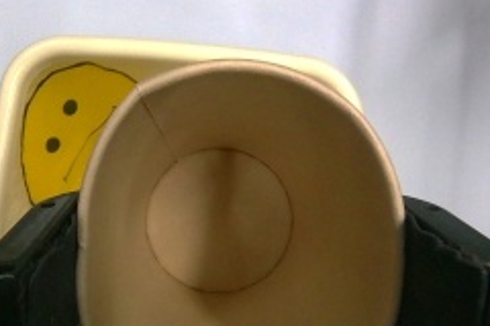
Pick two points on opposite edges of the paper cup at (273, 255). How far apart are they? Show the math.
Real span ≈ 6.5 cm
Endpoints: (78, 255), (401, 255)
Span in the image = 401 − 78 = 323 px
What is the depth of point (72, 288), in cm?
8.5
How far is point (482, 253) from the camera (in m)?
0.072
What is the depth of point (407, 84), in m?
0.339
